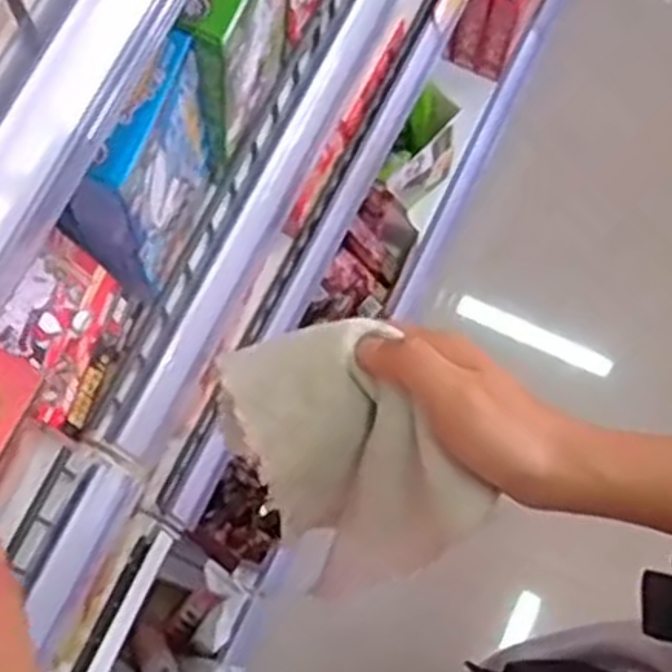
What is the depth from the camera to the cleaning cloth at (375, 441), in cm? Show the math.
Opposite edges: (277, 336), (417, 570)
Real size parallel to the image plane ≈ 12.8 cm
Apparent size = √((417 - 277)² + (570 - 336)²) = 273 px
Focal length ≈ 970 px
Depth = focal length × real size / apparent size = 970 × 12.8 / 273 = 45.5 cm
